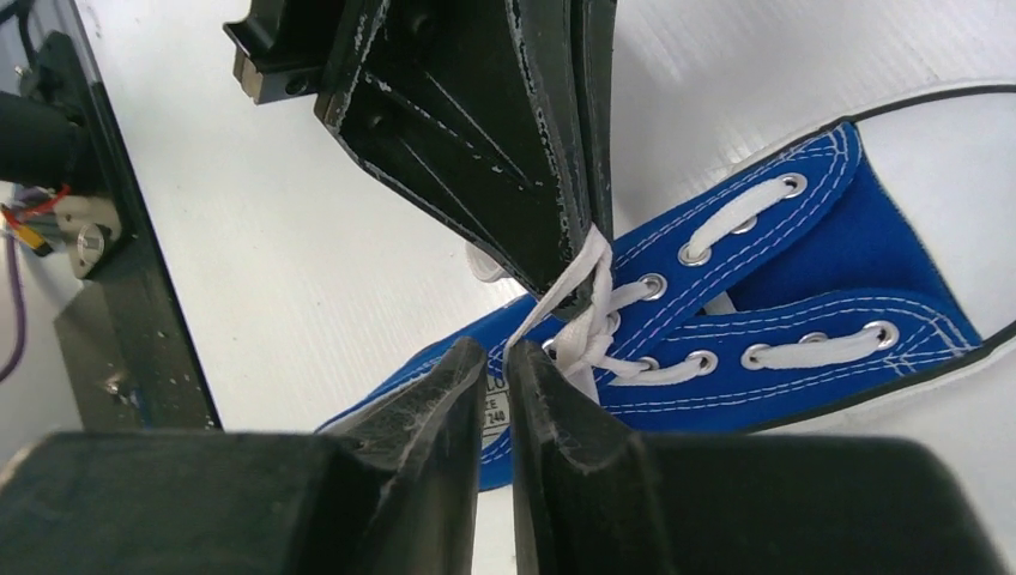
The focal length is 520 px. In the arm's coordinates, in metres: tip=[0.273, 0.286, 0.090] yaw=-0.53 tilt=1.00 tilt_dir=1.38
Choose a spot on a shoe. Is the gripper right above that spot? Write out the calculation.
Shoe: at (812, 290)
Going straight down, the gripper lands at: (495, 348)
Offset right in the image ≈ 0.083 m
Offset up in the image ≈ 0.017 m
Image right, in the arm's axes = (cos(yaw), sin(yaw)) = (cos(-0.53), sin(-0.53)) = (0.863, -0.506)
Image up, in the arm's axes = (-sin(yaw), cos(yaw)) = (0.506, 0.863)
Move = offset right × image right + offset up × image up = 0.083 × (0.863, -0.506) + 0.017 × (0.506, 0.863) = (0.080, -0.027) m
Target = tip + move = (0.273, 0.286) + (0.080, -0.027) = (0.353, 0.259) m
Length of the move = √(0.080² + (-0.027)²) = 0.084 m
Lined up (within 0.02 m)? 0.084 ≥ 0.02, so no
